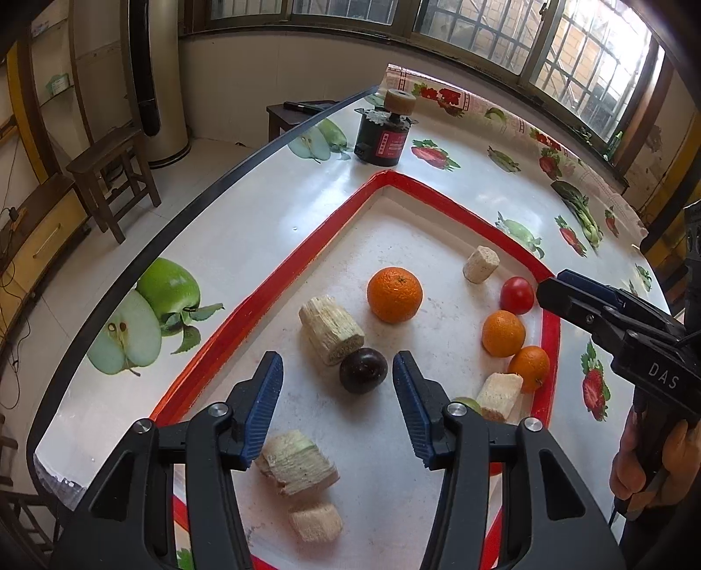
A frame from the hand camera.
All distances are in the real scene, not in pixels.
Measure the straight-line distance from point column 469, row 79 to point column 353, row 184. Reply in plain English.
Looks like 116.2 centimetres.
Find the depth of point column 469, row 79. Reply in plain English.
I'd say 83.3 centimetres.
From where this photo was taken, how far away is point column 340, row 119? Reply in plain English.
30.4 centimetres, roughly.
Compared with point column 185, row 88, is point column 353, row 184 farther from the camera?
Nope
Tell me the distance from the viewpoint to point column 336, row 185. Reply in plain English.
I'd say 25.6 centimetres.
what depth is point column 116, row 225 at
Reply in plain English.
97.2 centimetres or so.
